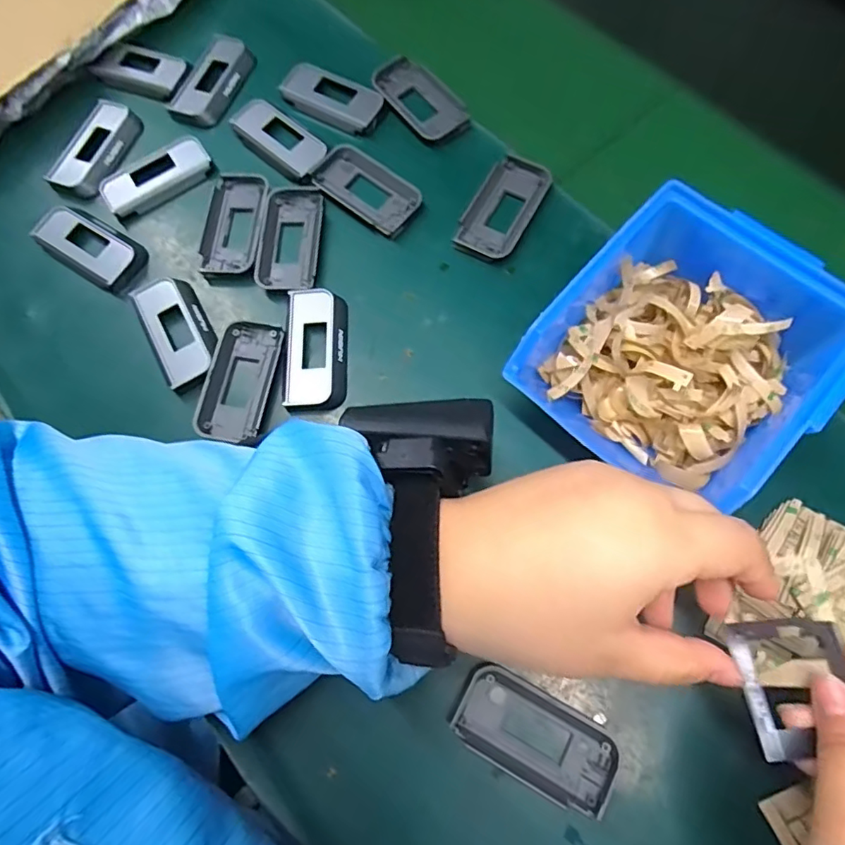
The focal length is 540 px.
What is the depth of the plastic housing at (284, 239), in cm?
35.1
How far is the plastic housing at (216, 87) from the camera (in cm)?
39.2
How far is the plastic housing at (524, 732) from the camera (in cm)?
25.8
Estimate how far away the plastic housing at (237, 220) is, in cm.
35.4
